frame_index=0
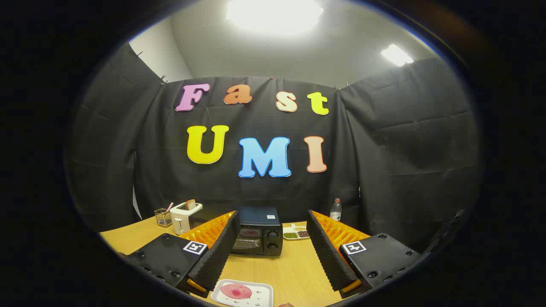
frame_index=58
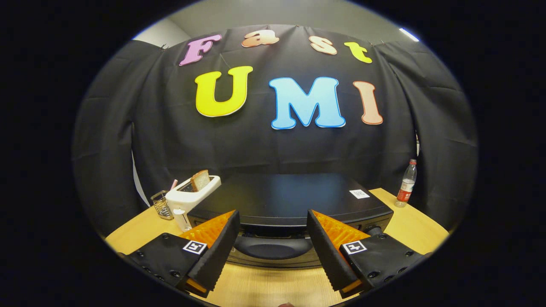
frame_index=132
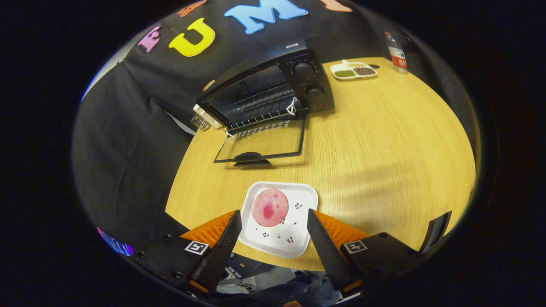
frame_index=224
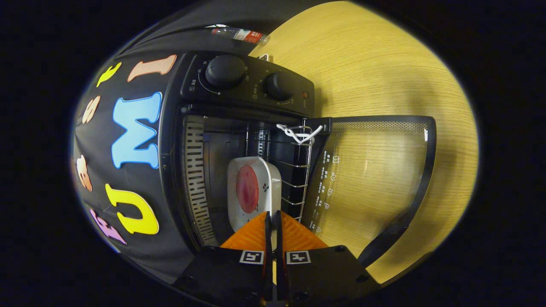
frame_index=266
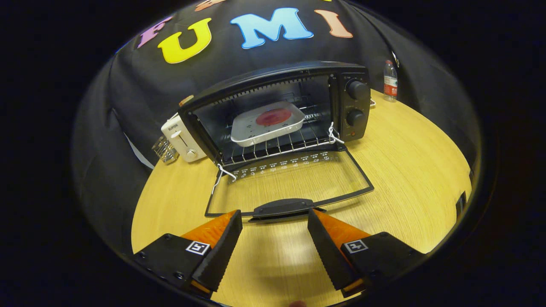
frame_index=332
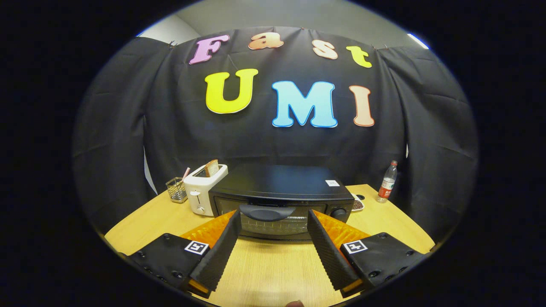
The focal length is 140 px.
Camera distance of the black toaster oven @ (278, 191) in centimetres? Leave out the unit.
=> 31.1
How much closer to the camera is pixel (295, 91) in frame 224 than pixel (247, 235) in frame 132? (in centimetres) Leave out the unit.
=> 11.4
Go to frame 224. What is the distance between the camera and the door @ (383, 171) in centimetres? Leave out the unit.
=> 11.3
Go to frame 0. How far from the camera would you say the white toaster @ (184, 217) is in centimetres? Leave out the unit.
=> 46.4
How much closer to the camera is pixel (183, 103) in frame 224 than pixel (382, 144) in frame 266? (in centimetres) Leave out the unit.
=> 15.0
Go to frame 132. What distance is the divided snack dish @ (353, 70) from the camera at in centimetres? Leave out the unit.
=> 30.6
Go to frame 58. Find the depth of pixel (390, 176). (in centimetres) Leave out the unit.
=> 63.3
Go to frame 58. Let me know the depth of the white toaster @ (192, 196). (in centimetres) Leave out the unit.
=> 28.9
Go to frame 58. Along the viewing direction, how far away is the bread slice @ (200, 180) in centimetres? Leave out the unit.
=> 38.8
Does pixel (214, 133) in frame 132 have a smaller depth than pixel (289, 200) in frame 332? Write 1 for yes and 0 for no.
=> 0
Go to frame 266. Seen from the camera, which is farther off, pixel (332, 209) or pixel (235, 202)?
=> pixel (235, 202)
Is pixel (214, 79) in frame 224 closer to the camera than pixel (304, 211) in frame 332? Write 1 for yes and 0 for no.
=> 1
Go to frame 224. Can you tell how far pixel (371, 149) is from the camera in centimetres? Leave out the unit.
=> 12.4
